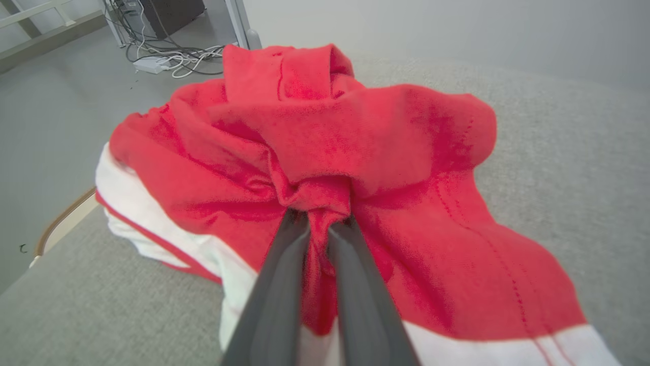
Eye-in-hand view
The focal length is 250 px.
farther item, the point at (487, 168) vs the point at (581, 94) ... point at (581, 94)
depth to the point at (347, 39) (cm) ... 56
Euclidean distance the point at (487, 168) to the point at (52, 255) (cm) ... 28
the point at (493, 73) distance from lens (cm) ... 22
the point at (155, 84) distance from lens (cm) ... 105
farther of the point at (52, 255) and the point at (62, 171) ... point at (62, 171)
